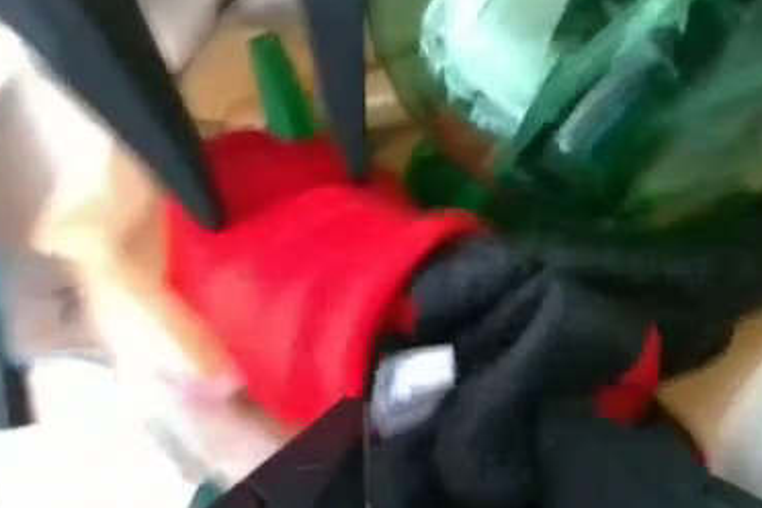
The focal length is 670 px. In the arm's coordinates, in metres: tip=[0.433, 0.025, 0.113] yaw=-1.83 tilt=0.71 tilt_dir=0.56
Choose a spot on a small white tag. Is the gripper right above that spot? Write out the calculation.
Small white tag: at (416, 373)
Spot straight below the gripper: (445, 417)
Offset right in the image: about -0.002 m
Offset up in the image: about 0.007 m
Image right, in the arm's axes = (cos(yaw), sin(yaw)) = (cos(-1.83), sin(-1.83)) = (-0.256, -0.967)
Image up, in the arm's axes = (-sin(yaw), cos(yaw)) = (0.967, -0.256)
Move = offset right * image right + offset up * image up = -0.002 * (-0.256, -0.967) + 0.007 * (0.967, -0.256) = (0.007, 0.000) m
Target = tip + move = (0.433, 0.025) + (0.007, 0.000) = (0.440, 0.025) m
Distance to move = sqrt(0.007^2 + 0.000^2) = 0.007 m
Lined up (within 0.02 m)? 0.007 < 0.02, so yes
